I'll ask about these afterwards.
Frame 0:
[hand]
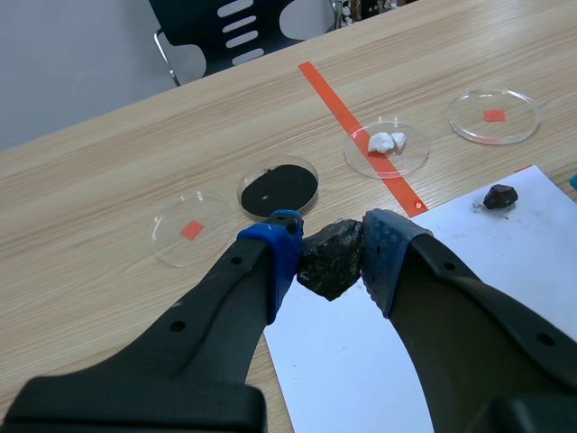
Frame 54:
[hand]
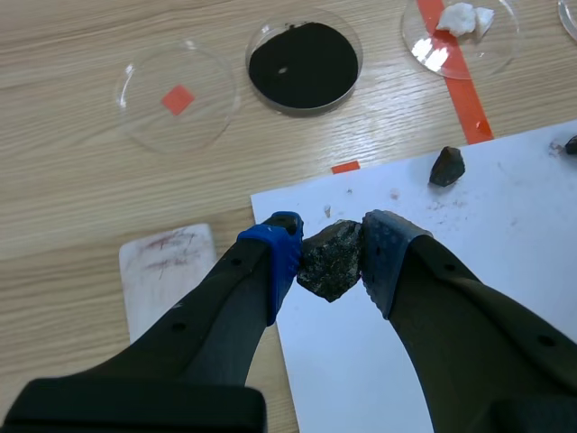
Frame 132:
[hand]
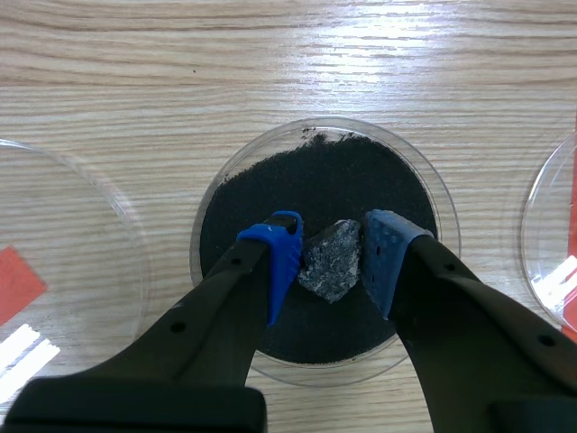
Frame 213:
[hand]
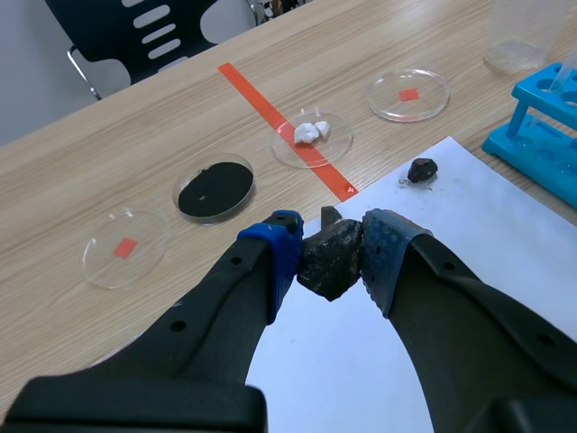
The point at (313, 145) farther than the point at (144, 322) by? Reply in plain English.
Roughly 90 millimetres farther from the camera.
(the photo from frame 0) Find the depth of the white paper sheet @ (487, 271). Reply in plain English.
293 millimetres or so.
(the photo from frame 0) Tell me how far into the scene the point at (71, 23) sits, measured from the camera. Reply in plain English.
It's about 907 millimetres away.
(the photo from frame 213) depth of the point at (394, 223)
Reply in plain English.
The depth is 123 millimetres.
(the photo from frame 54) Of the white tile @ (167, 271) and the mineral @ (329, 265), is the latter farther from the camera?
no
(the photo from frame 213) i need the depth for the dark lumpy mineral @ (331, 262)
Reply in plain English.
It's roughly 139 millimetres from the lens.
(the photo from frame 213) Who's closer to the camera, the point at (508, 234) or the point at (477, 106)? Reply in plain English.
The point at (508, 234) is nearer the lens.
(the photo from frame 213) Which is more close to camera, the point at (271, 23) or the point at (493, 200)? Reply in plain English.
The point at (493, 200) is in front.
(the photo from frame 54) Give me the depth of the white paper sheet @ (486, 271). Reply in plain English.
About 242 millimetres from the camera.
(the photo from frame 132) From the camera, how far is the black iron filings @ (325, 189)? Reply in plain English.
That's 134 millimetres.
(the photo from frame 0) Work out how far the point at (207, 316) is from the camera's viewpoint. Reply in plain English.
Its depth is about 80 millimetres.
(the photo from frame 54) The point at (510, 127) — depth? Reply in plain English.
That's 266 millimetres.
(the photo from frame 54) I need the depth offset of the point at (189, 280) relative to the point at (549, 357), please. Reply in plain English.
167 millimetres more distance.
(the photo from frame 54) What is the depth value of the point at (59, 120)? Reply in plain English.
Depth: 277 millimetres.
